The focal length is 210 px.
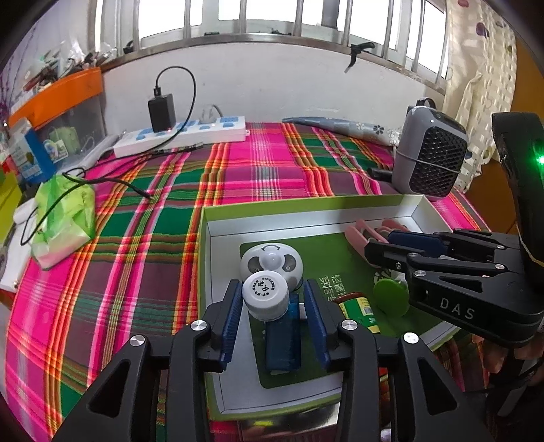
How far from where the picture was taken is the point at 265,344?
0.111 m

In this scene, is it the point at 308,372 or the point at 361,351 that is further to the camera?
the point at 308,372

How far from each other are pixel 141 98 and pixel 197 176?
406 millimetres

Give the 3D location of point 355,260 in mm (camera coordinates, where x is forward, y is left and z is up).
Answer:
(173, -74, -25)

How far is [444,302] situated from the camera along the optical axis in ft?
0.235

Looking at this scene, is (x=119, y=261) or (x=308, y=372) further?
(x=119, y=261)

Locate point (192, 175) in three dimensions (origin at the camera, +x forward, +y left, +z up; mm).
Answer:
(247, 100, 71)

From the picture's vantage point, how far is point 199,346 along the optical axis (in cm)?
7.0

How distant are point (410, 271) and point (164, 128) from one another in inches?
15.65

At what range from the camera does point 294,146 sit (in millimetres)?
328

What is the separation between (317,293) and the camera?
0.102 m

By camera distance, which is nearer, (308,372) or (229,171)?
(308,372)

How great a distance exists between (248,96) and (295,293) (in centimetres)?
50.7

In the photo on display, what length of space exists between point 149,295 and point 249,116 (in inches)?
19.96

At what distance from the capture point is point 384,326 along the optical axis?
13.1 centimetres

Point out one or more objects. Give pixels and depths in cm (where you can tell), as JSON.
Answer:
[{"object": "white cap", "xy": [266, 295], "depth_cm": 11.1}, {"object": "white round panda-faced gadget", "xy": [271, 261], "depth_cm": 14.2}, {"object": "power strip", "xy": [180, 135], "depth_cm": 30.2}, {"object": "green disc", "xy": [390, 295], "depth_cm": 12.8}, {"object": "green tissue pack", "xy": [64, 211]}, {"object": "shallow green box", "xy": [306, 207], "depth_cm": 17.7}]

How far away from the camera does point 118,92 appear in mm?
353

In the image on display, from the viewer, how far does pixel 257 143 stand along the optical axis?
1.071ft
